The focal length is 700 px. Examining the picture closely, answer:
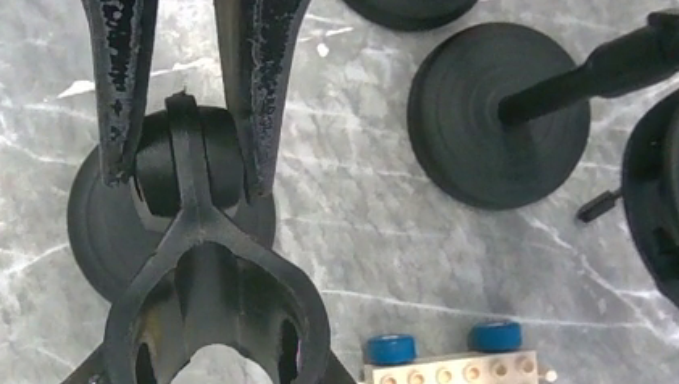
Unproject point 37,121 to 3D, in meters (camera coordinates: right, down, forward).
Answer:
(-0.169, -0.040, 0.378)

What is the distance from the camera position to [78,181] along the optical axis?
377 mm

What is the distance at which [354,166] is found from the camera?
419 millimetres

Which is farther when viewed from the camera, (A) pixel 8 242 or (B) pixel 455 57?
(B) pixel 455 57

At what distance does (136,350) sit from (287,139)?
0.307 metres

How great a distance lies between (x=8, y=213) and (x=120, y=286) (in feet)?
0.242

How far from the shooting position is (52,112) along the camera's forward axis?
380 mm

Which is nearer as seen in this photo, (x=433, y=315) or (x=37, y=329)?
(x=37, y=329)

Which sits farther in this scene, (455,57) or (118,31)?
(455,57)

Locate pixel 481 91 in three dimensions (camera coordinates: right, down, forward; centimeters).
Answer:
(7.9, -5.7, 42.3)

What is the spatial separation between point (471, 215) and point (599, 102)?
0.355ft

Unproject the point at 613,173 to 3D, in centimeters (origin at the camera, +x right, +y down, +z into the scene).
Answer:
(16.7, -1.0, 45.9)

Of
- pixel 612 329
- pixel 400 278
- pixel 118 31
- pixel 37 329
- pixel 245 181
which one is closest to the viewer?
pixel 118 31

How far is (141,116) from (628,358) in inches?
16.30

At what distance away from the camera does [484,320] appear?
430 millimetres

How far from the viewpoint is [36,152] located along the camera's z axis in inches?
14.81

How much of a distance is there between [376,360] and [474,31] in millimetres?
200

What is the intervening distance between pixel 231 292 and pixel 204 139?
0.028 metres

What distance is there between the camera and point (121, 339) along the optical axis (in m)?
0.105

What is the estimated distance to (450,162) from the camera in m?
0.417

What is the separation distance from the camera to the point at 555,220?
0.447m

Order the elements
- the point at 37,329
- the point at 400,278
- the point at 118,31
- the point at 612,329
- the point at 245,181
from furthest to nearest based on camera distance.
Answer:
the point at 612,329 > the point at 400,278 > the point at 37,329 > the point at 245,181 > the point at 118,31

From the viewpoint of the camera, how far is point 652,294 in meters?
0.458
